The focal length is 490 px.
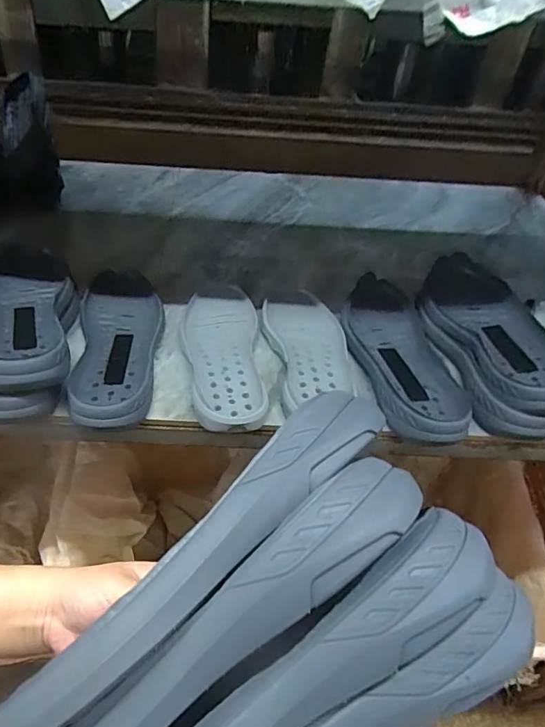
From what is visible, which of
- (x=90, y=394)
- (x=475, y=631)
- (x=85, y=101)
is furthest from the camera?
(x=85, y=101)

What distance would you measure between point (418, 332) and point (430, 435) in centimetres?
22.3

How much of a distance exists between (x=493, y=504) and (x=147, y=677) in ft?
3.598

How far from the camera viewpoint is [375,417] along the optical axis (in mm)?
280

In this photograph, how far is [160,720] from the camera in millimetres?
184

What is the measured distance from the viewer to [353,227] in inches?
40.84

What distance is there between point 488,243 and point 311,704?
38.49 inches

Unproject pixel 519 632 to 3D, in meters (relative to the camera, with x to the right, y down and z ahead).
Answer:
(0.122, 0.136, 0.240)

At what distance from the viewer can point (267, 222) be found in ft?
3.330

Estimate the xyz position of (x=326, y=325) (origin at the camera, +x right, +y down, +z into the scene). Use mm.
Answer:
(70, -44, 721)

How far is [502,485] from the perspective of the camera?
1.129 m

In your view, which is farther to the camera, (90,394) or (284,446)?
(90,394)

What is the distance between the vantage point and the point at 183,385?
23.85 inches

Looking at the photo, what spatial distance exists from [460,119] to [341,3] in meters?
2.116

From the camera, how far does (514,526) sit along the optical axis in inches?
42.20

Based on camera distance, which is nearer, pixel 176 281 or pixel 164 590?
pixel 164 590

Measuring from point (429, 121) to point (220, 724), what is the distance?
8.002 feet

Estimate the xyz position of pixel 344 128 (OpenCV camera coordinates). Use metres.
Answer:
(0.249, -0.850, 2.093)

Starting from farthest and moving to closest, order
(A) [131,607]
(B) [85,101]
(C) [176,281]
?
(B) [85,101] > (C) [176,281] > (A) [131,607]

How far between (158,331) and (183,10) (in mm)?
1812

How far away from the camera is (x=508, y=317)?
0.735 metres

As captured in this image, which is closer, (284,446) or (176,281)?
(284,446)

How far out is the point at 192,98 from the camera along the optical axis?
7.123 feet
